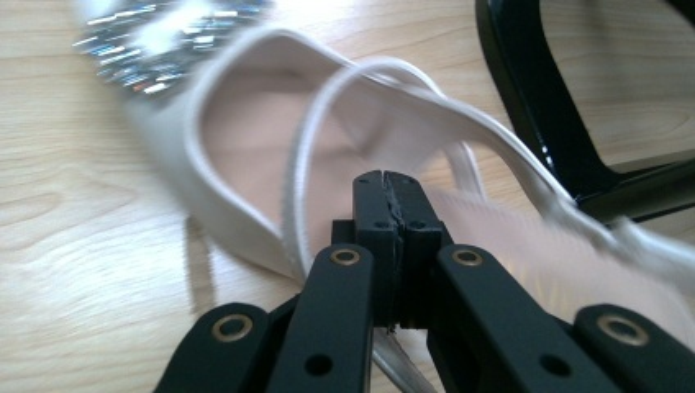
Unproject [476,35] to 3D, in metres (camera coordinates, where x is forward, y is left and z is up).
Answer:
(0.219, -0.081, 0.100)

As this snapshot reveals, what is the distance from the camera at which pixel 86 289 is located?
0.122 meters

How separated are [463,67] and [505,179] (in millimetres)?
70

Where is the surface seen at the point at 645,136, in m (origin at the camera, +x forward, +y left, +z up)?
(0.233, -0.198, 0.039)

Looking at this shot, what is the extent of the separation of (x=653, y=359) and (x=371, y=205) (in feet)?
0.198

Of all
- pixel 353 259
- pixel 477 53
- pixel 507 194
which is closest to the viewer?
pixel 353 259

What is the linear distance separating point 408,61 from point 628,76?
0.174 m

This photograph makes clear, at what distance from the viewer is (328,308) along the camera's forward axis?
0.197 ft

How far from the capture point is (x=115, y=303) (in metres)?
0.123

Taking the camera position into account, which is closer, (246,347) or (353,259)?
(246,347)

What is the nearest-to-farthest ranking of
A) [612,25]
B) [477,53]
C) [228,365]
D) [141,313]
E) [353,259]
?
[228,365], [353,259], [141,313], [477,53], [612,25]

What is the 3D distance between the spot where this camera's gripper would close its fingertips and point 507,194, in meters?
0.105

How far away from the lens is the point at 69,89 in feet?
0.463

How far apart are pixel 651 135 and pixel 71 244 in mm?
326

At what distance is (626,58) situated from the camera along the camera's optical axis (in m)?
0.255

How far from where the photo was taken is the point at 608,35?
25.9 centimetres

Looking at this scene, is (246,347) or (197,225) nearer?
(246,347)

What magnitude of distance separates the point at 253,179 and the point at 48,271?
0.076 meters

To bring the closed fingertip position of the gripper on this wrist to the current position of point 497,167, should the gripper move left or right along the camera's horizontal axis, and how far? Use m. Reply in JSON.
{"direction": "right", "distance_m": 0.071}

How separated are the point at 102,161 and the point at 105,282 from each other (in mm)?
47

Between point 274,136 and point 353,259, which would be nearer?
point 353,259

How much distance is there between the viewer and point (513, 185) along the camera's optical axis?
18.9 centimetres

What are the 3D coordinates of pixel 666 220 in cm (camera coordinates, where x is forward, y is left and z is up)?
(21.3, -19.4, -1.5)

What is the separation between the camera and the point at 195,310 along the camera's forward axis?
0.424ft

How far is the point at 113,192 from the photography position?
5.27 inches

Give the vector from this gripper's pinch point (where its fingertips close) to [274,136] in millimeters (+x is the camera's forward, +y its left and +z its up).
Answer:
(48, 43, 33)

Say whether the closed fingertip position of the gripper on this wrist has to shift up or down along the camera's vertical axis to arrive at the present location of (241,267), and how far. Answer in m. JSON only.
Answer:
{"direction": "down", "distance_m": 0.022}
